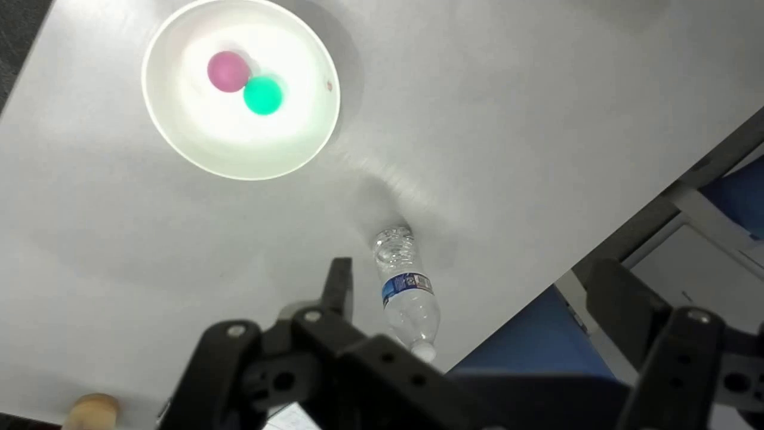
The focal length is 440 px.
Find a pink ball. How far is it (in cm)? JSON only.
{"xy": [229, 72], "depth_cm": 43.3}
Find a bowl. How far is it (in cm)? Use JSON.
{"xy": [248, 145], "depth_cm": 48.9}
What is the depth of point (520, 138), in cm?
58.0
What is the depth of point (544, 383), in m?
0.094
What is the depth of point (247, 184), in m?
0.548
